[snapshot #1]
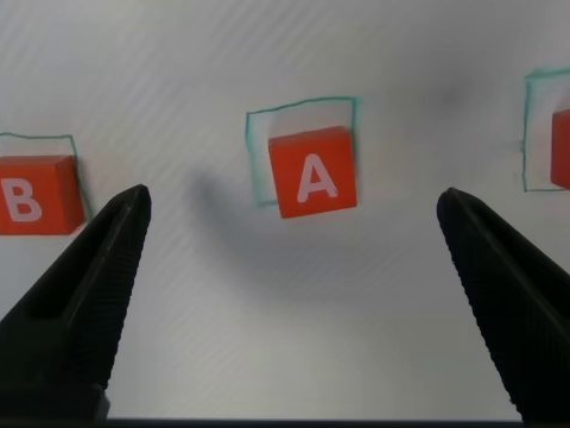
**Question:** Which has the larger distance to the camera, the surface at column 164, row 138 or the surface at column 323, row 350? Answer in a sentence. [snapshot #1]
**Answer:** Of the two, the surface at column 164, row 138 and the surface at column 323, row 350, the farther is the surface at column 323, row 350.

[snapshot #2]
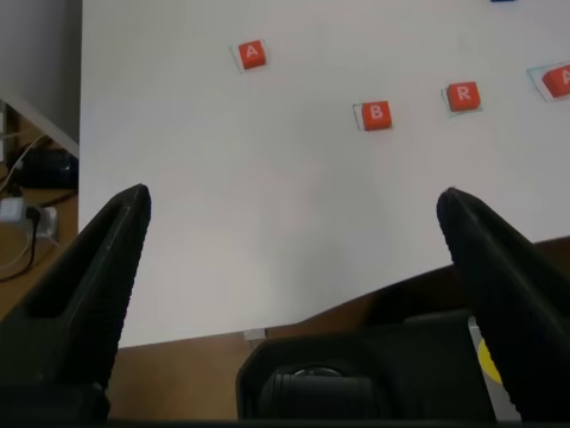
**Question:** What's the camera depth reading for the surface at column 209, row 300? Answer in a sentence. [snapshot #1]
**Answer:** The estimated depth of the surface at column 209, row 300 from the camera is 17.7 cm.

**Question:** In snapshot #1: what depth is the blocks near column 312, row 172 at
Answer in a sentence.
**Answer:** In camera coordinates, the blocks near column 312, row 172 has a depth of 14.1 cm.

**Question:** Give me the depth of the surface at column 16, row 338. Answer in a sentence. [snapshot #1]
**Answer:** The camera is separated from the surface at column 16, row 338 by 6.8 cm.

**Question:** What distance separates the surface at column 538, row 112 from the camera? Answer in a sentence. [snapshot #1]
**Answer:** The depth of the surface at column 538, row 112 is 15.2 cm.

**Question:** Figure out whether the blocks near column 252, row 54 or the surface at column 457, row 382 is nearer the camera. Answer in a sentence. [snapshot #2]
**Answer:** When the surface at column 457, row 382 and the blocks near column 252, row 54 are compared by distance to the camera, the closer is the surface at column 457, row 382.

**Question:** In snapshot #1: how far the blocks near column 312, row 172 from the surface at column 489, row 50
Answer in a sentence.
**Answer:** The segment joining the blocks near column 312, row 172 and the surface at column 489, row 50 has a length of 7.8 cm.

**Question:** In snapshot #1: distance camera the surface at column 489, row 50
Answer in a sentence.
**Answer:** Looking through the camera, the surface at column 489, row 50 is about 14.3 cm away.

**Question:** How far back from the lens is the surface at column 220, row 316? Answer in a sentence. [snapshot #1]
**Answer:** The surface at column 220, row 316 has a depth from the camera of 18.0 cm.

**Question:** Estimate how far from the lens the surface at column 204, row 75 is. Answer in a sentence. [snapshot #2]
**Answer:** The z-distance from the camera to the surface at column 204, row 75 is 50.6 cm.

